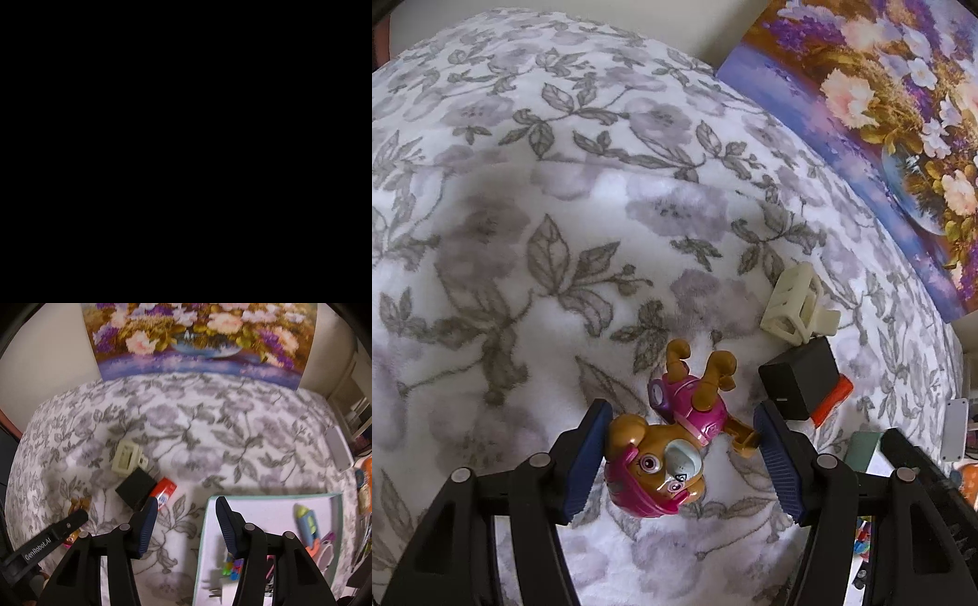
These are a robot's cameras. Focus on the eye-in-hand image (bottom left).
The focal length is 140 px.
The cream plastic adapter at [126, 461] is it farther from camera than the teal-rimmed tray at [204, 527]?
Yes
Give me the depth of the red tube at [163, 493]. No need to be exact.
7 inches
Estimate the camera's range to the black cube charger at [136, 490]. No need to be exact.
7 inches
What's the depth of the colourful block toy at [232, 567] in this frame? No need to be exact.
5 inches
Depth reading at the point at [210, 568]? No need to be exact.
6 inches
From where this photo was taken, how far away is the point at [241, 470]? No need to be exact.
8 inches
